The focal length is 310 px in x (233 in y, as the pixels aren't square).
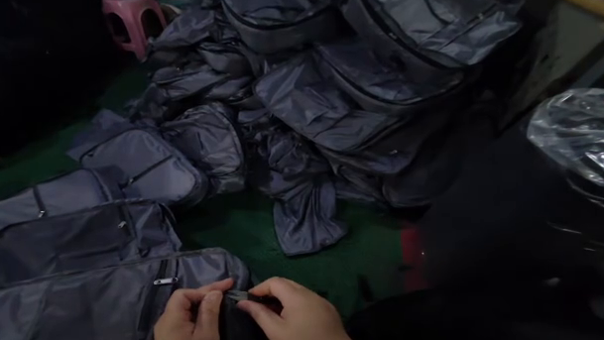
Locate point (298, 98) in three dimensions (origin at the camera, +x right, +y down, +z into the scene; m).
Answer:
(-0.018, -0.298, 1.051)

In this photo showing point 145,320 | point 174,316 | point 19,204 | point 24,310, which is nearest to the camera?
point 174,316

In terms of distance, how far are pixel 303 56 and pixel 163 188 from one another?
29.80 inches

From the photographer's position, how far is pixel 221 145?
1.16 meters

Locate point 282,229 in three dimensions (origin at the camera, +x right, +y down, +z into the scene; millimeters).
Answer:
(-71, 281, 1089)

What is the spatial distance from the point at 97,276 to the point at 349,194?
0.93 metres

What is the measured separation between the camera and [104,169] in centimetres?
106.3

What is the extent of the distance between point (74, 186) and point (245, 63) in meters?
0.86

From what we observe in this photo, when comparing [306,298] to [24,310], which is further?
[24,310]

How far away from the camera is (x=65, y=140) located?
126.4cm

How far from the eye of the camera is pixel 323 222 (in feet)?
3.68

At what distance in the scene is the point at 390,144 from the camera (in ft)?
3.72

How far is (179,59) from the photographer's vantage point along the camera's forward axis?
4.826 feet

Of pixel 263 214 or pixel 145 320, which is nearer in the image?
pixel 145 320

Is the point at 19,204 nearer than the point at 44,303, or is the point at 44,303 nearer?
the point at 44,303

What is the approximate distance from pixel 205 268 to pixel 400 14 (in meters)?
1.00

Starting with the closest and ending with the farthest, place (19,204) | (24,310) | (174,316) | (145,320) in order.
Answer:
(174,316), (145,320), (24,310), (19,204)

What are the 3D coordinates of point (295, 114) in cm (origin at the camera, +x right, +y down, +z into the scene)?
(-2.9, -23.3, 104.8)

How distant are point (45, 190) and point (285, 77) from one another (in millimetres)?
963

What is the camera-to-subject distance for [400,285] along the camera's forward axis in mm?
975

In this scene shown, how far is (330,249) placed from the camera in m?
1.05

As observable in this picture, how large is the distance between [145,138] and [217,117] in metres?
0.29

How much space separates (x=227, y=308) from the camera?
0.31m
